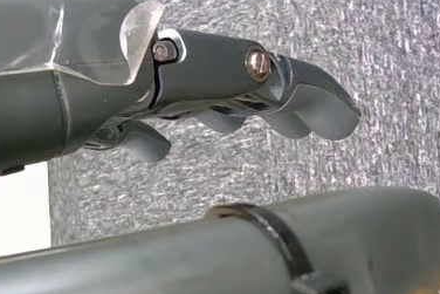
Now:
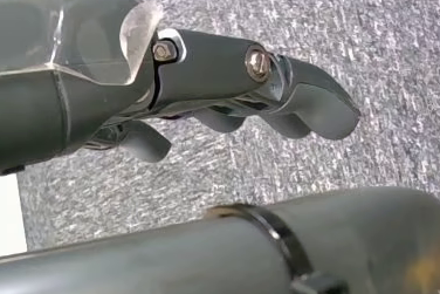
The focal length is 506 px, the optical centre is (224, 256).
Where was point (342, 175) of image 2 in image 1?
[380, 171]
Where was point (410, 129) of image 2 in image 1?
out of view
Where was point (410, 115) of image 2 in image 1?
out of view
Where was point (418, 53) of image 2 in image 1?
out of view
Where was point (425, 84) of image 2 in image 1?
out of view
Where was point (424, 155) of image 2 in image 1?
out of view
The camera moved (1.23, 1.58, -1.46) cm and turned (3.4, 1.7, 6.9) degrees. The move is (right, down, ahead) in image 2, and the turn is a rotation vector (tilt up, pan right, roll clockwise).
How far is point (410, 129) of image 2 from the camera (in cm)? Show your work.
Match in image 1: out of view, so can't triangulate
Depth by eye ≈ 61.7 cm
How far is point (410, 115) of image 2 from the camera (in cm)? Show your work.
Match in image 1: out of view, so can't triangulate
Depth by eye ≈ 61.6 cm
